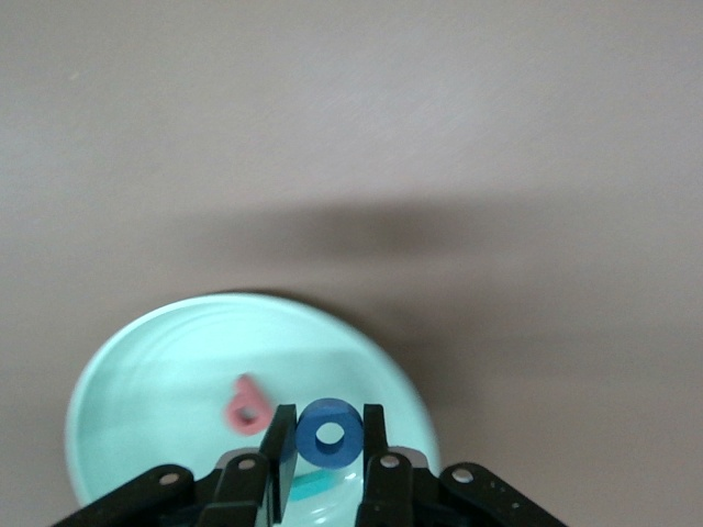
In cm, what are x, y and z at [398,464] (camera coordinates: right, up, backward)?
(1.2, -5.4, -11.6)

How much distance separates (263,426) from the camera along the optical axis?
0.780ft

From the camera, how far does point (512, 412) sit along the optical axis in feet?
0.771

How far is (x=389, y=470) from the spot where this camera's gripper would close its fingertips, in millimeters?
56

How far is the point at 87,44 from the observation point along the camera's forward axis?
206 millimetres

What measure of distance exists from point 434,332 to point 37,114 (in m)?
0.233

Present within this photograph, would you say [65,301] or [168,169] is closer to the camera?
[168,169]

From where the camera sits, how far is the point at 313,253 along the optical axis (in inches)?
8.71

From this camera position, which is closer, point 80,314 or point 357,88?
point 357,88

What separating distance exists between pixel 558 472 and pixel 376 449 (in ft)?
0.566

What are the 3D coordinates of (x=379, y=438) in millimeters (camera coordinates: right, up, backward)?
(8, -54, -134)

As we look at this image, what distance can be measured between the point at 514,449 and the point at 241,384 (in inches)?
6.24

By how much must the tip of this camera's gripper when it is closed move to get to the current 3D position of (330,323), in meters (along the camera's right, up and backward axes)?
(-0.002, 0.036, -0.040)

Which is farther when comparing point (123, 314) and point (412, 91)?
point (123, 314)

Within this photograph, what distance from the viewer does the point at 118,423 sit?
9.38 inches

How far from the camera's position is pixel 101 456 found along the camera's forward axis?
237 mm

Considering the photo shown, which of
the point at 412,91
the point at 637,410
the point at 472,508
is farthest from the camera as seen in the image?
the point at 637,410

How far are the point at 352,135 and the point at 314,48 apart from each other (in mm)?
43

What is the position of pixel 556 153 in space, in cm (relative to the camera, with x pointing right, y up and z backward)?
(9.7, 5.6, -20.4)

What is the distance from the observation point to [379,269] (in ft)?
0.725

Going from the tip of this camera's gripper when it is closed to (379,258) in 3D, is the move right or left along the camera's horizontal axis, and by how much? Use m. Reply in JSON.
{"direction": "right", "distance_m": 0.023}

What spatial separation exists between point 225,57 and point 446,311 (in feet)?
0.548

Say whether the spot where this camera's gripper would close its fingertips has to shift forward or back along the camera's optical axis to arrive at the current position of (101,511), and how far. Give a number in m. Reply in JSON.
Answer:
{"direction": "back", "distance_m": 0.068}

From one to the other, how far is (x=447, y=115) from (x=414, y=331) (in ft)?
0.361

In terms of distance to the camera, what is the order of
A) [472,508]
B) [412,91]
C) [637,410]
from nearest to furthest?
1. [472,508]
2. [412,91]
3. [637,410]

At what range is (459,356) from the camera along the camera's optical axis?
22.9 centimetres

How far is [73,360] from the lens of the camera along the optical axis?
0.245 m
